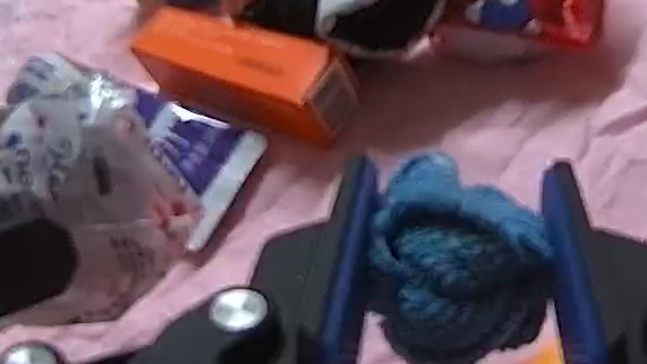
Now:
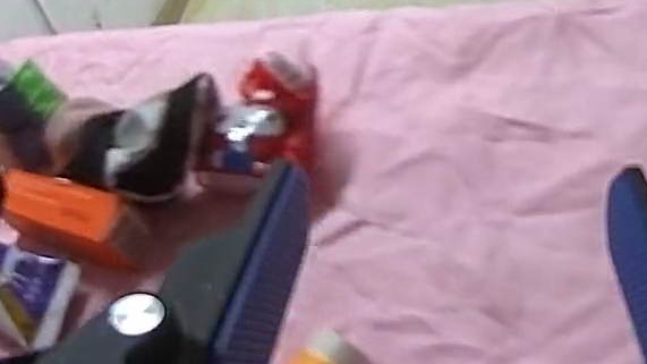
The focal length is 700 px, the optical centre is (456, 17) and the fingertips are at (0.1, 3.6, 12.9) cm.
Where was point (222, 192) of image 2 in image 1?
[459, 56]
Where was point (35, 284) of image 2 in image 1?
[198, 151]
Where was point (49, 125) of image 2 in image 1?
out of view
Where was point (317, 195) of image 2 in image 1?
[598, 74]
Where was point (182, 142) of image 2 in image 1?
out of view
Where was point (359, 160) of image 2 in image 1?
[646, 35]
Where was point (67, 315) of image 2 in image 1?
[236, 197]
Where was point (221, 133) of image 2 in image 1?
out of view
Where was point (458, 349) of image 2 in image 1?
out of view
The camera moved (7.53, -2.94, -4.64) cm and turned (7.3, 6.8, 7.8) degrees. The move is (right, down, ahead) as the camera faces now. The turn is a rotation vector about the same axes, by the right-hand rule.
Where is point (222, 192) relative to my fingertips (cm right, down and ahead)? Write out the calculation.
Match in image 1: (459, 56)
Lens distortion: too large to triangulate
Depth ~ 27.5 cm
Right of the camera ~ -9.8 cm
Down from the camera ~ 7.3 cm
Offset = (right, down, depth) - fingertips = (-9.8, 7.3, 27.5) - (0.1, 3.6, 12.9) = (-9.9, 3.7, 14.6) cm
Would closing now pinch that exact spot? no
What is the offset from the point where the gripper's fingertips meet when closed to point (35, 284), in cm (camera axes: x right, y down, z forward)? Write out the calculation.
Match in image 1: (198, 151)
Lens distortion: too large to triangulate
Depth ~ 23.6 cm
Right of the camera ~ -17.5 cm
Down from the camera ~ 11.1 cm
Offset = (right, down, depth) - fingertips = (-17.5, 11.1, 23.6) - (0.1, 3.6, 12.9) = (-17.6, 7.5, 10.7) cm
Would closing now pinch that exact spot? no
